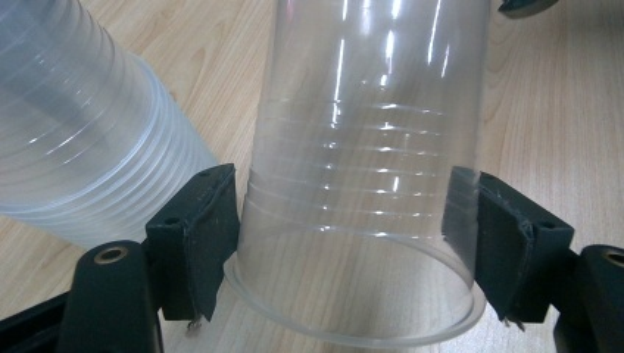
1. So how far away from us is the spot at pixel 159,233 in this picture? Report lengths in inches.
About 2.7 in
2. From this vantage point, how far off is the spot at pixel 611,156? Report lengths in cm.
About 18.3 cm
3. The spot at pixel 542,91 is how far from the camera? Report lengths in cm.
About 20.9 cm
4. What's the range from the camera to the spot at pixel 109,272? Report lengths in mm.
About 61 mm
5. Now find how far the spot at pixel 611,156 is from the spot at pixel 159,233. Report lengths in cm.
About 23.7 cm
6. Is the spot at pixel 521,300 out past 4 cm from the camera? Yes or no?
Yes
